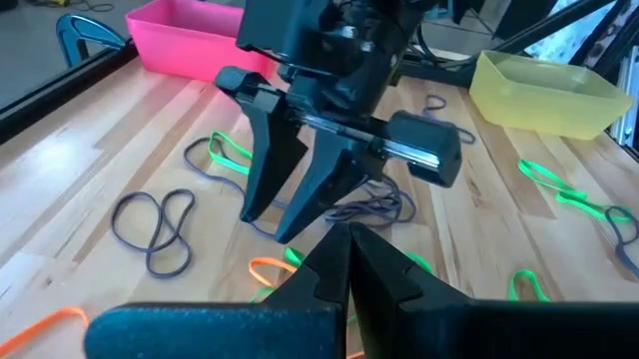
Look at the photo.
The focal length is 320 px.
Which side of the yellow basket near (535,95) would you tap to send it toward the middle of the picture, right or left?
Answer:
right
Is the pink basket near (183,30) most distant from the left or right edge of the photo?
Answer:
right
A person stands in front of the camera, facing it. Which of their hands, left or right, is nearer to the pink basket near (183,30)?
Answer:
right
